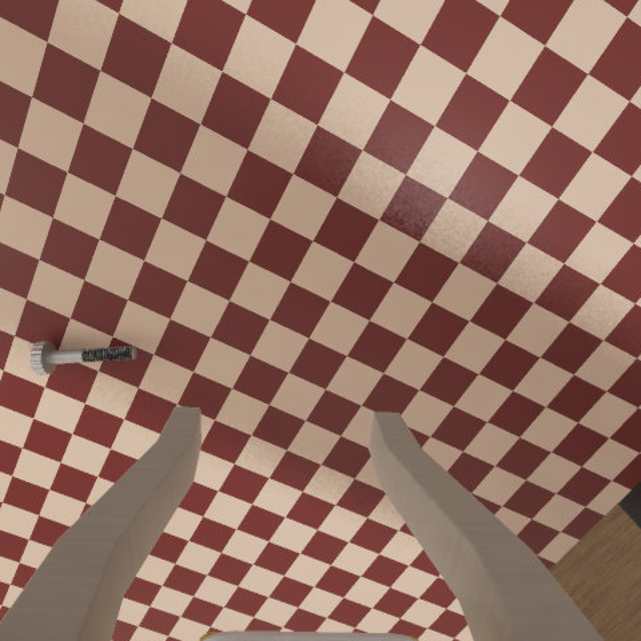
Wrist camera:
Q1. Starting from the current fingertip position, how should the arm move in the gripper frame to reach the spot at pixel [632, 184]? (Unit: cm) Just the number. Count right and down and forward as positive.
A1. [18.0, -7.7, 10.0]

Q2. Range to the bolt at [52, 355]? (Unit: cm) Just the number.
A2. 26.1

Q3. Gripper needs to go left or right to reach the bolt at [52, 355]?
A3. left

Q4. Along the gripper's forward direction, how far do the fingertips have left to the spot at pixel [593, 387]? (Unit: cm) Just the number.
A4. 9.9

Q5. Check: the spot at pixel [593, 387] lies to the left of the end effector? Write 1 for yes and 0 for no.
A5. 0

